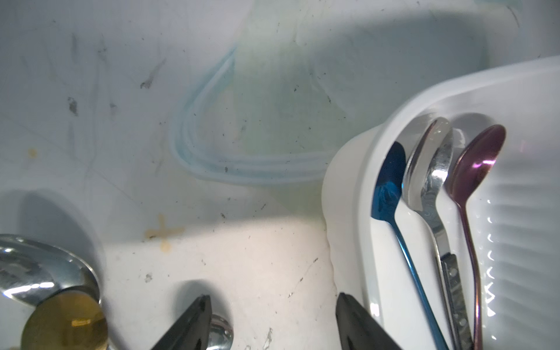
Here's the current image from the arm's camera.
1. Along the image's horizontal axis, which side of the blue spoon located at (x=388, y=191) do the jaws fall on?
left
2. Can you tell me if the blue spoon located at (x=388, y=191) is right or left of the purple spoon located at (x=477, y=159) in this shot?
left
